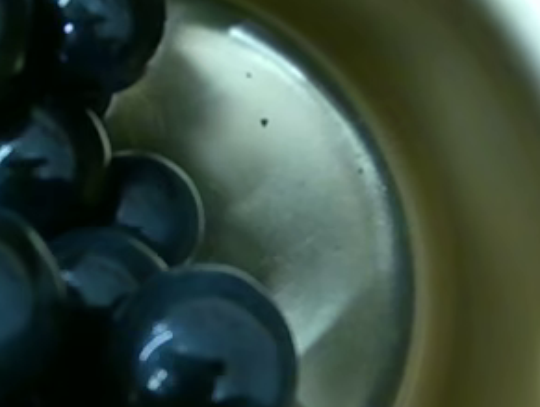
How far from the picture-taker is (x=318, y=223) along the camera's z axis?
0.475ft

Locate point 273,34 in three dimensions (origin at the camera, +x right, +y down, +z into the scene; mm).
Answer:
(1, -33, 141)

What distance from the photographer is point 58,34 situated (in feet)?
0.311

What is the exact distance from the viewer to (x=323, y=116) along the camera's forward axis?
14.2 centimetres

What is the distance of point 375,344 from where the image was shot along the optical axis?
14.5cm

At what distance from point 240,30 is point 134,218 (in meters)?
0.050

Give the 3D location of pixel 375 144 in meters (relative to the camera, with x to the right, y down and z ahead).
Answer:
(0.020, -0.011, 0.140)

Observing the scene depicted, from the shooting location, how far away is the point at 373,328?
5.70 inches

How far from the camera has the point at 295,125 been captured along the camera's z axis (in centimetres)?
14.3

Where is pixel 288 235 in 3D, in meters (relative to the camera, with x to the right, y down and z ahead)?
(0.003, 0.006, 0.146)

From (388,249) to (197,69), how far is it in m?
0.052

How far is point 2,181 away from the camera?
0.304ft

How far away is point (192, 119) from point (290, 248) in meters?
0.032

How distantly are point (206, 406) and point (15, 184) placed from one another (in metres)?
0.040

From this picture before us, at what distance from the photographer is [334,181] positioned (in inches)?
5.65

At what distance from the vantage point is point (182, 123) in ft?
0.477
